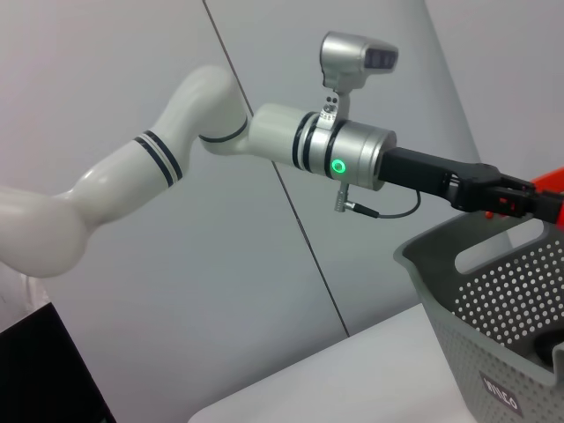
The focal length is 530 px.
Which sits further from the lens, the spot at pixel (433,311) or the bin at (511,300)? Answer in a sentence. I think the bin at (511,300).
Give me the range from the camera to the spot at pixel (300,326). Tell me briefly. 87.4cm, roughly.
What's the camera's distance to the spot at pixel (242,58)? Tell me briefly. Looks like 78.6cm.
